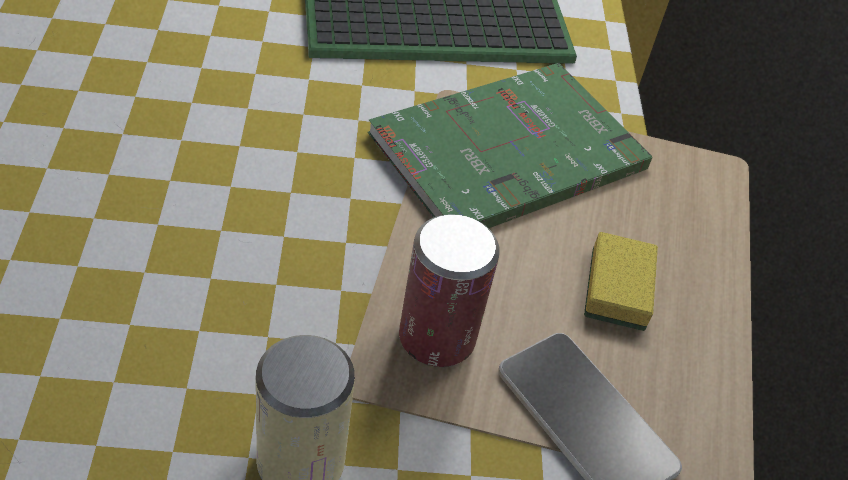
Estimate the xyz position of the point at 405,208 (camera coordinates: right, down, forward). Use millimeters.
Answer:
(-18, -30, 937)

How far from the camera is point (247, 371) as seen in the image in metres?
0.798

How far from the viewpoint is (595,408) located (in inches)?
31.53

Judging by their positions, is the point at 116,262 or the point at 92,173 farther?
the point at 92,173

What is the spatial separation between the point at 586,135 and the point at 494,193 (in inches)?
5.45

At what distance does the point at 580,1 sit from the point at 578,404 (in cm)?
59.6

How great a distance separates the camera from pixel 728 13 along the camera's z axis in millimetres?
1783

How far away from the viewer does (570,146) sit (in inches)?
39.31

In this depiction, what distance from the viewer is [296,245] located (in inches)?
35.18

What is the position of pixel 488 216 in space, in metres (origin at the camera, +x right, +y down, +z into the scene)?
(0.060, -0.022, 0.919)

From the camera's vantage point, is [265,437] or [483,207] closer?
[265,437]

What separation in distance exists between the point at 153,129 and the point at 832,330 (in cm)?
89.2

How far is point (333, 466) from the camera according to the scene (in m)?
0.708

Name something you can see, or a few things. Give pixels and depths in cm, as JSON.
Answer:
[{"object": "can", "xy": [447, 289], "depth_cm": 74.0}, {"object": "keyboard", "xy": [439, 30], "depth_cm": 110.9}]

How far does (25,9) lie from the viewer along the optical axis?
107.3 centimetres

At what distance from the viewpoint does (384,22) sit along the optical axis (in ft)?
3.633

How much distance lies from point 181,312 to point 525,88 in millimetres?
443

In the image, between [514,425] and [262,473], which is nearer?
[262,473]
